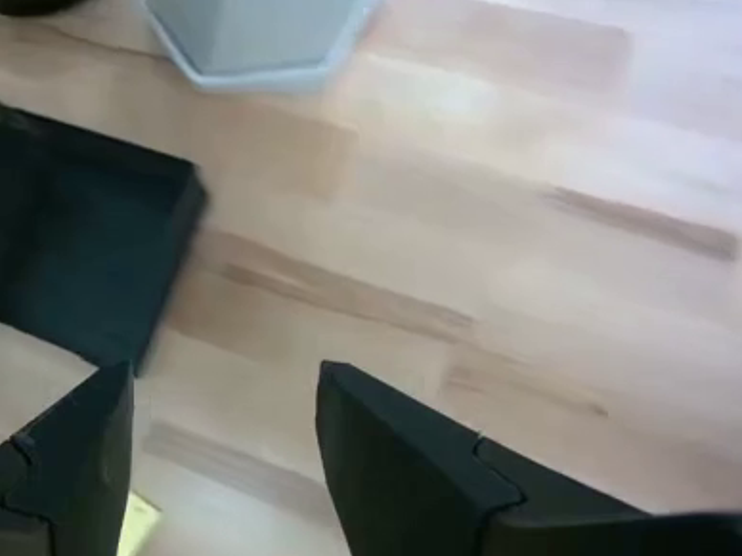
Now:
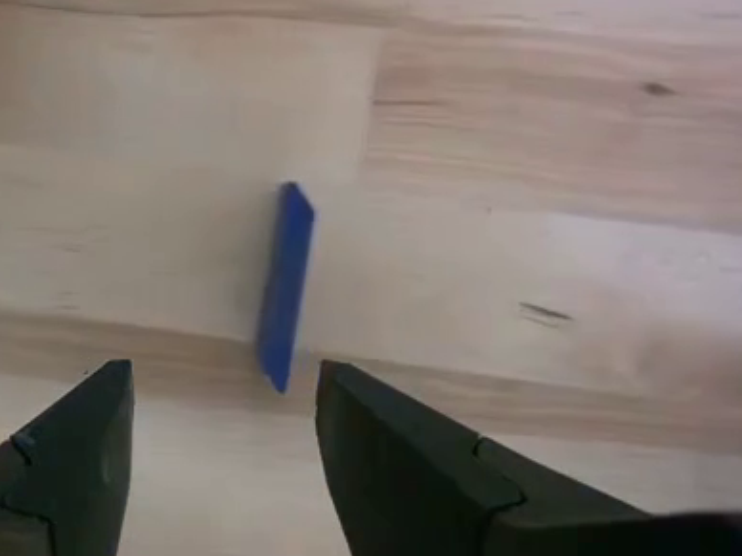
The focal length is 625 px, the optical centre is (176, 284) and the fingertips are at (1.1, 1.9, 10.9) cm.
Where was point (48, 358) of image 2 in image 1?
[242, 478]
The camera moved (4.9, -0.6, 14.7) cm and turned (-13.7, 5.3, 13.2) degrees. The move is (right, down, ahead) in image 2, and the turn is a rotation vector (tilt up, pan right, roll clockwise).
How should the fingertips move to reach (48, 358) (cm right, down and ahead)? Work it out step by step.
Match in image 1: (242, 478)
Lens distortion: small
With the camera's turn undone = (242, 478) rotated by (13.7, -5.3, -13.2) degrees = (206, 311)
Parallax in x = 206 - 48 = 158 px
Pixels from centre = 206 - 176 = 30 px
Depth = (focal length · move right - pixels from centre · move ahead) / parallax = (625 · 4.9 - 30 · 14.7) / 158 = (3062.5 - 441) / 158 = 2621.5 / 158 = 16.6 cm
Right of the camera = (x - centre x) · depth / focal length = (48 - 176) · 16.6 / 625 = -3.4 cm
Down from the camera = (y - centre y) · depth / focal length = (358 - 284) · 16.6 / 625 = 2.0 cm
Offset = (right, down, depth) - fingertips = (-3.4, 2.0, 16.6) - (1.1, 1.9, 10.9) = (-4.5, 0.1, 5.7) cm
Between the fingers? no
